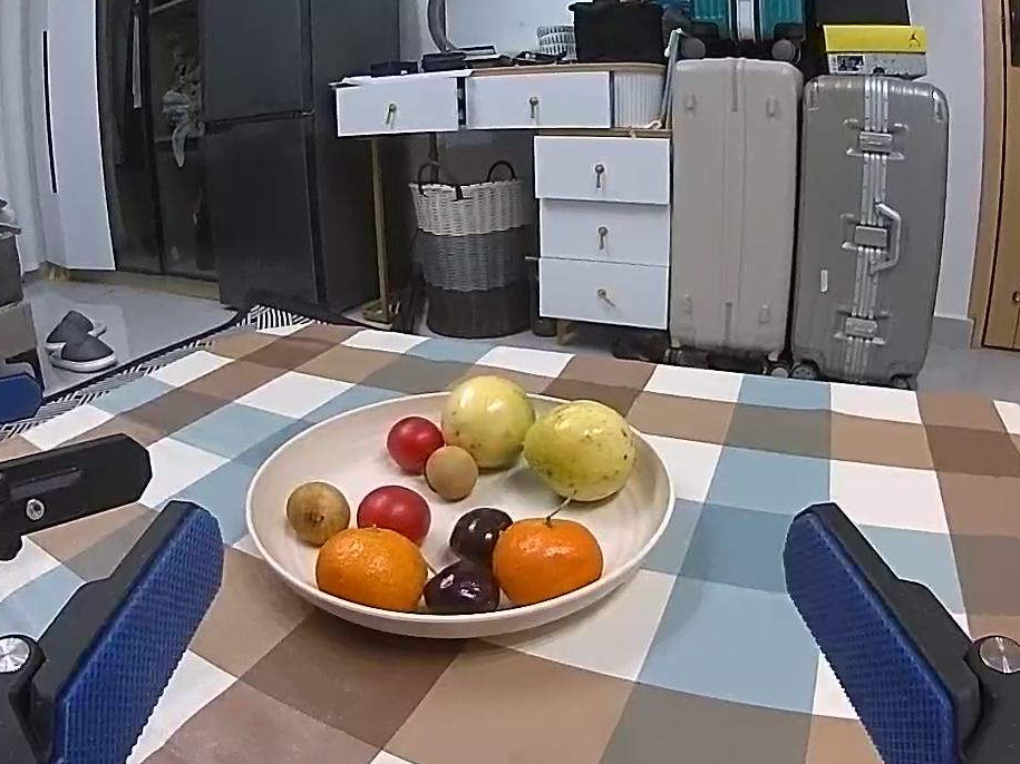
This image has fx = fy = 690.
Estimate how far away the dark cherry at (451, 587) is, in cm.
28.9
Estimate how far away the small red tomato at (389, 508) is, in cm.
35.0
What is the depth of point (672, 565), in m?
0.320
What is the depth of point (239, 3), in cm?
225.8
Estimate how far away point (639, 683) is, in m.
0.245
